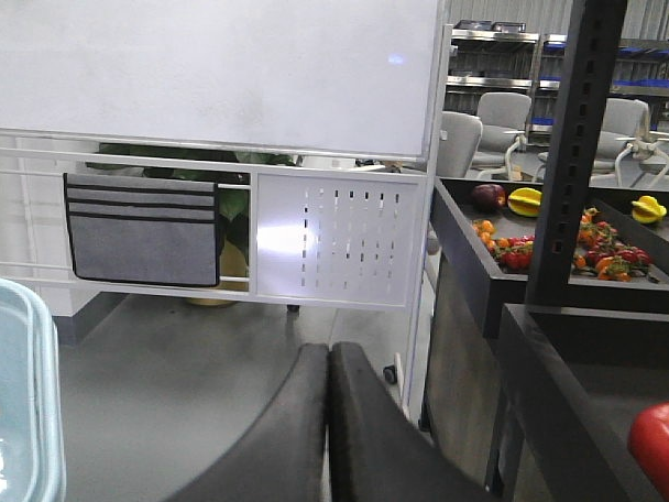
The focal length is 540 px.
To point right at the light blue basket, I need to shift 20.7 cm to the left and 20.3 cm down.
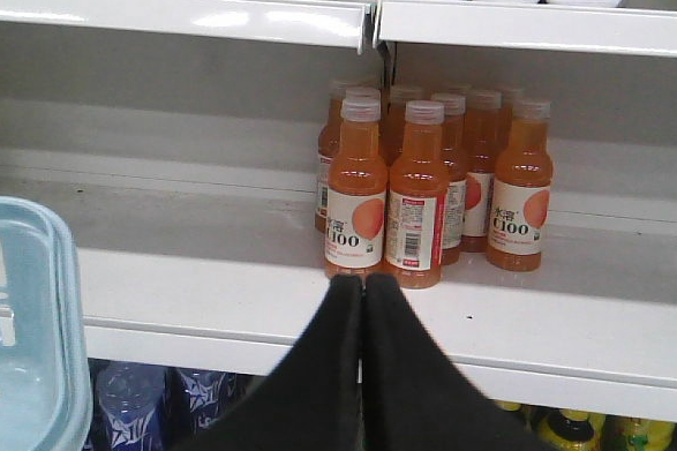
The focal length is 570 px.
To point right at the light blue basket, I need to shift 15.0 cm to the left and 14.2 cm down.
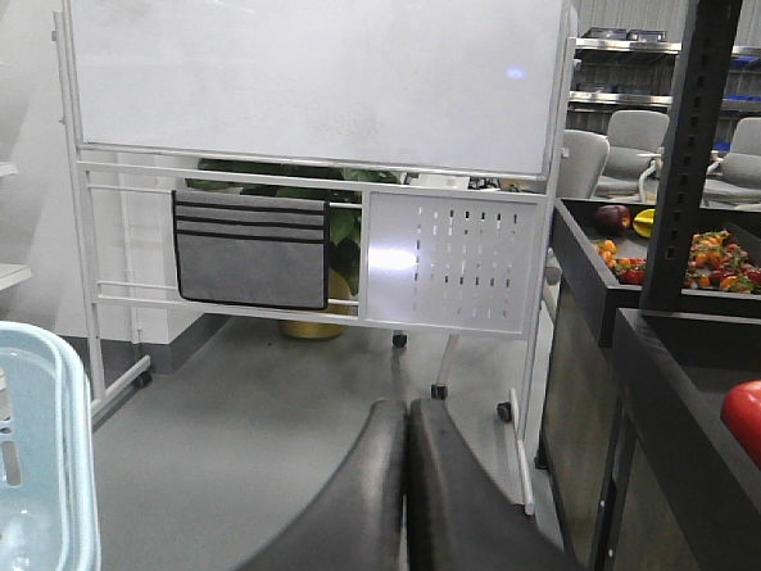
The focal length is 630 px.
To point right at the light blue basket, I need to shift 19.0 cm to the left and 17.9 cm down.
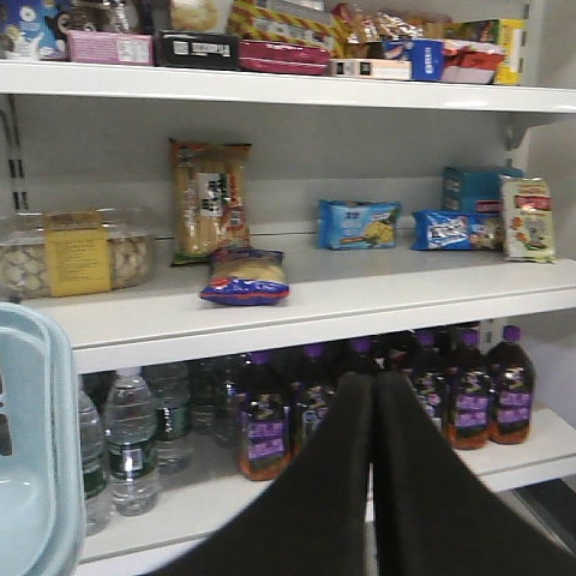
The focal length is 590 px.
To point right at the light blue basket, I need to shift 19.5 cm to the left and 14.9 cm down.
